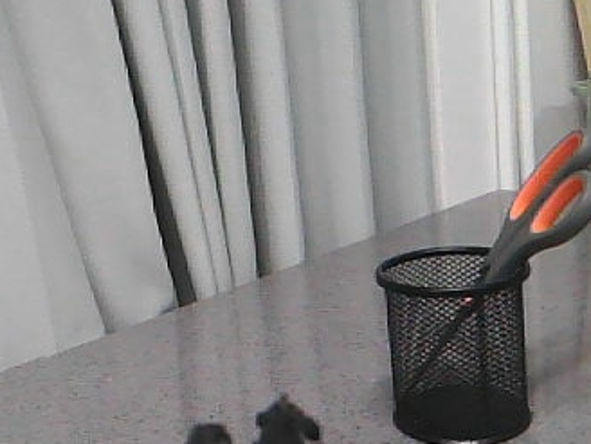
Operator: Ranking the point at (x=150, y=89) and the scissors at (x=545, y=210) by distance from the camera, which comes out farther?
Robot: The point at (x=150, y=89).
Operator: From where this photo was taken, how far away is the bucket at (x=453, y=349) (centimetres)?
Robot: 51.1 centimetres.
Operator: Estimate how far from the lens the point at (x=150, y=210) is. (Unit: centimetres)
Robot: 82.4 centimetres.
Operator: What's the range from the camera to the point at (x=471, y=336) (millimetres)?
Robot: 507 millimetres.
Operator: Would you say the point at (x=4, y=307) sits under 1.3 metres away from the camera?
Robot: Yep.
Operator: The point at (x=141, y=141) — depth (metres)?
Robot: 0.812 metres.
